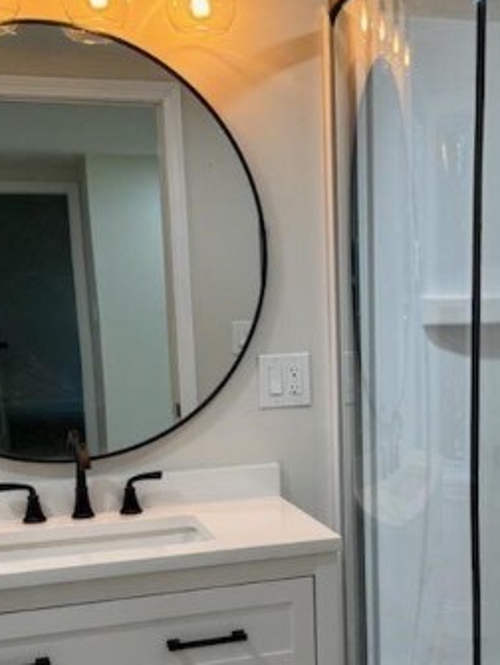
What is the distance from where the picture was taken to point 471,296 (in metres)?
2.34

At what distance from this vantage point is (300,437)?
2608mm

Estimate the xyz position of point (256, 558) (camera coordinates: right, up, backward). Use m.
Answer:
(0.01, -0.45, -2.07)

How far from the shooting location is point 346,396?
8.40 feet

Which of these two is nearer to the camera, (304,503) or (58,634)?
(58,634)

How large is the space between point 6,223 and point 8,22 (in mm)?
418

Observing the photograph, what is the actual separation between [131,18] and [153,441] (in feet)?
3.09

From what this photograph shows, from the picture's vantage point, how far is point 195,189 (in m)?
2.53

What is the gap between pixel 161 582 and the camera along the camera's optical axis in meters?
2.04

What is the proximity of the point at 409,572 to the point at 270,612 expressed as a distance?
0.51 m

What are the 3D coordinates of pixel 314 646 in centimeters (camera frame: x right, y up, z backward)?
(13, -64, -212)

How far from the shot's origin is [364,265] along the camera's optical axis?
2510mm

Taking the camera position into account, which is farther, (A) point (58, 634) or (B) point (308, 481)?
(B) point (308, 481)

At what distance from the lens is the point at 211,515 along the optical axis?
94.2 inches

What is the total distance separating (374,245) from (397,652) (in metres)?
0.99

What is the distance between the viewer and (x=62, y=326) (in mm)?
2459

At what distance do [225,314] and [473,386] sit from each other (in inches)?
24.0

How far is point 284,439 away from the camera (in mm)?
2596

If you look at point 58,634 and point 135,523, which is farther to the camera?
point 135,523

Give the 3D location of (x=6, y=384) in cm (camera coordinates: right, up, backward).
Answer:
(-54, -12, -244)

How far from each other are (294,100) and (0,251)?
2.50 feet
